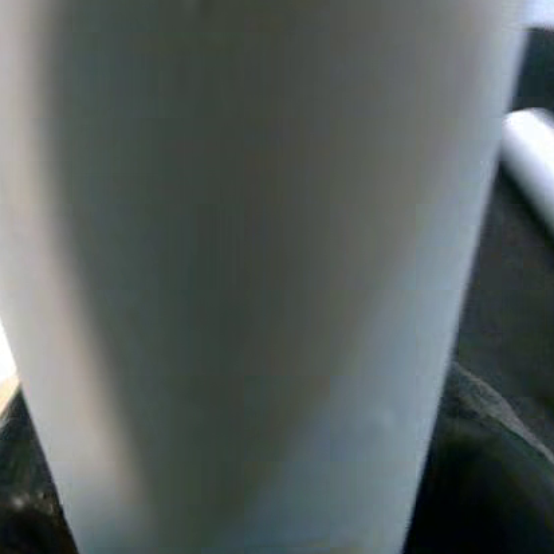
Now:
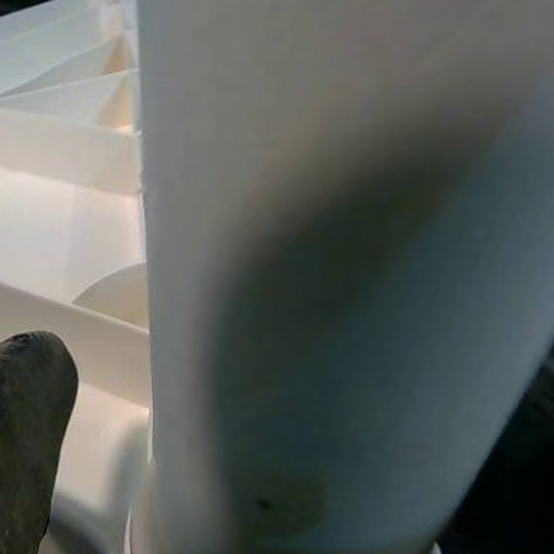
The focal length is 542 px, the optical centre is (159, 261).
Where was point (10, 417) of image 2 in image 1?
on the gripper
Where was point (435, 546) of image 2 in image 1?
out of view
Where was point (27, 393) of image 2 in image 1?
on the gripper
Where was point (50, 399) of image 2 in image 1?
on the gripper
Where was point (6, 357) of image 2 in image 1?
on the gripper
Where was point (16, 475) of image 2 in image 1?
on the gripper
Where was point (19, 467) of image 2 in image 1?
on the gripper
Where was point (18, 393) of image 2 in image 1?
on the gripper
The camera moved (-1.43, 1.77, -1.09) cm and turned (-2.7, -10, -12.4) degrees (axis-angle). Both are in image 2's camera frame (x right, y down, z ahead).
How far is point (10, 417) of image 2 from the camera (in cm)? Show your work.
In image 1: it moves with the camera, so can't triangulate
Estimated depth ~ 6.8 cm
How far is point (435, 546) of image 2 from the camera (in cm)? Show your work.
In image 1: out of view, so can't triangulate
Estimated depth ~ 6.7 cm
